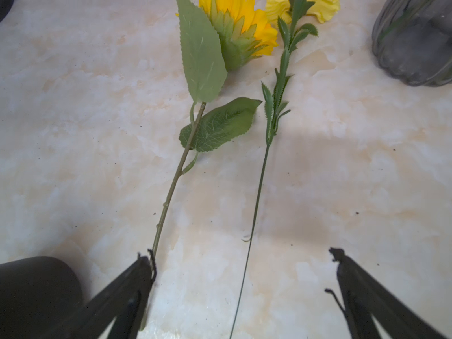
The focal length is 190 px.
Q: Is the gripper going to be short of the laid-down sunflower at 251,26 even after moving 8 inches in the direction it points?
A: nope
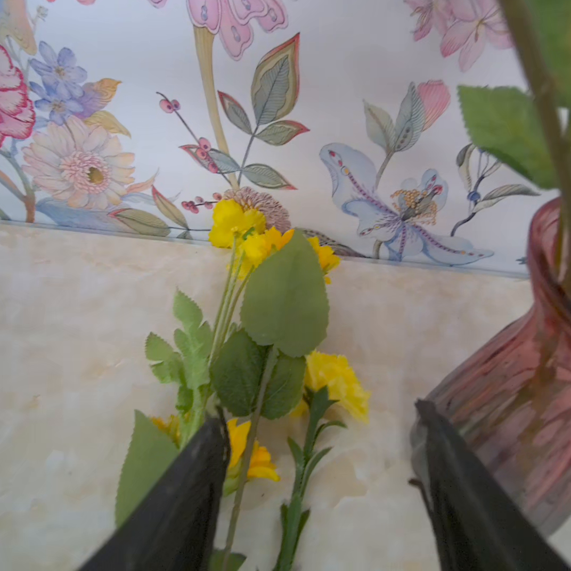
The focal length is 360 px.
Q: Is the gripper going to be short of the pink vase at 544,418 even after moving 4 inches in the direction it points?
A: nope
